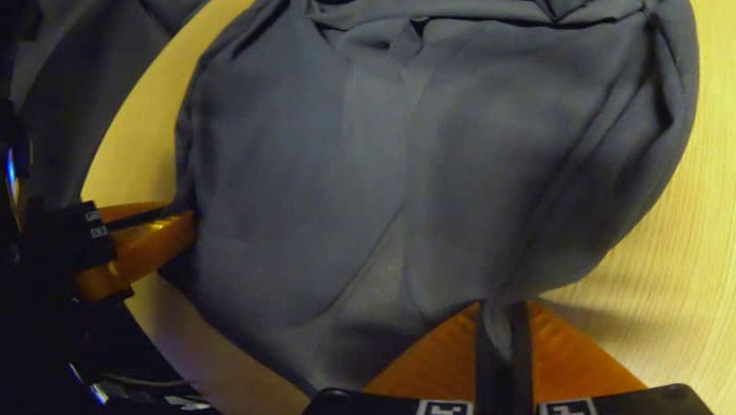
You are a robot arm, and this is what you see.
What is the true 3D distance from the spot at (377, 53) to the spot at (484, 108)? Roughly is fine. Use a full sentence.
The Euclidean distance from the spot at (377, 53) to the spot at (484, 108) measures 10 centimetres.
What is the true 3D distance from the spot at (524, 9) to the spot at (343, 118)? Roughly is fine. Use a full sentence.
The Euclidean distance from the spot at (524, 9) to the spot at (343, 118) measures 15 centimetres.
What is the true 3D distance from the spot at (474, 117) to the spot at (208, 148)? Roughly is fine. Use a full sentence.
The Euclidean distance from the spot at (474, 117) to the spot at (208, 148) measures 21 centimetres.
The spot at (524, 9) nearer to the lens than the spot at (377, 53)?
Yep
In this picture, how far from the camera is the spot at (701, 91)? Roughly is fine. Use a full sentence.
The spot at (701, 91) sits 12 centimetres from the camera.
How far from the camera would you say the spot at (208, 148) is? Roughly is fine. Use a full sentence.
The image puts the spot at (208, 148) at a depth of 26 centimetres.
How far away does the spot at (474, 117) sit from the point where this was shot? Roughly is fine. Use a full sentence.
The estimated depth of the spot at (474, 117) from the camera is 17 centimetres.
